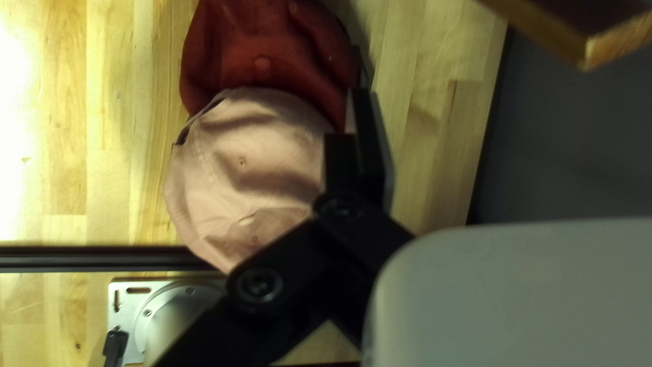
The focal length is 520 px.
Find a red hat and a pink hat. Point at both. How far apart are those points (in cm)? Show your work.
Red hat: at (265, 41), depth ≈ 45.9 cm
Pink hat: at (245, 170), depth ≈ 44.8 cm
Difference across the image ≈ 11.3 cm
Depth difference = 45.9 - 44.8 = 1.1 cm
Straight-line distance = sqrt(difference across the image^2 + depth difference^2) = sqrt(11.3^2 + 1.1^2) = 11.4 cm
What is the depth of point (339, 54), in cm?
49.1
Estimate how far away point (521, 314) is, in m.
0.07
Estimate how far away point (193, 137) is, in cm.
44.4
